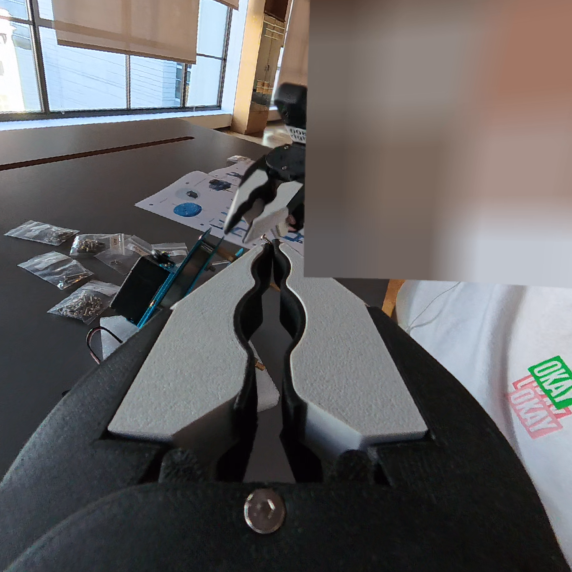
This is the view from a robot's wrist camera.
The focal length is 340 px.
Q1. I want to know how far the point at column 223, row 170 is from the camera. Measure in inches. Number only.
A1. 28.1

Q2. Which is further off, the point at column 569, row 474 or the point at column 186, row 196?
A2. point at column 186, row 196

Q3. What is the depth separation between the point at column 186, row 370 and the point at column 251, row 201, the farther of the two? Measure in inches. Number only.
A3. 13.0

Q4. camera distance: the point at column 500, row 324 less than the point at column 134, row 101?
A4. yes

